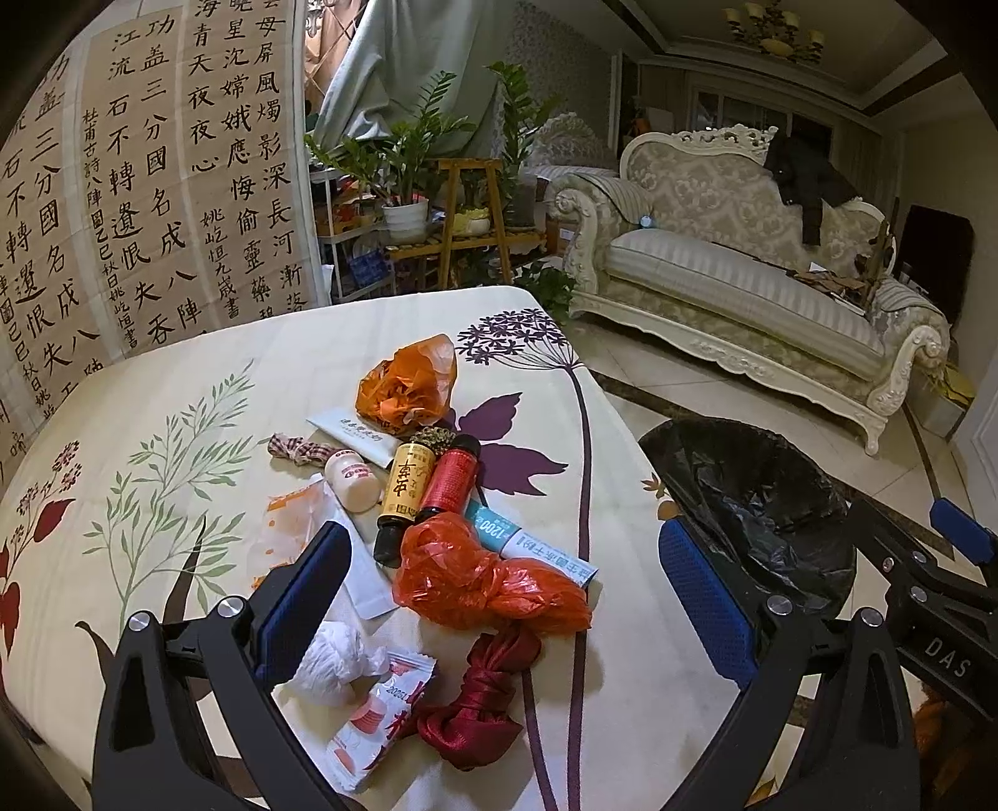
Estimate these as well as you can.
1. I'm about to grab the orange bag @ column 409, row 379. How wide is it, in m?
0.051 m
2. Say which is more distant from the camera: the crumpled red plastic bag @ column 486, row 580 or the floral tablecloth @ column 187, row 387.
The floral tablecloth
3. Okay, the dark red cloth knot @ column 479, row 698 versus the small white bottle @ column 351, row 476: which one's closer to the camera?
The dark red cloth knot
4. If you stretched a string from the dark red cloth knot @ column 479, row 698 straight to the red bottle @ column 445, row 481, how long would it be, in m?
0.111 m
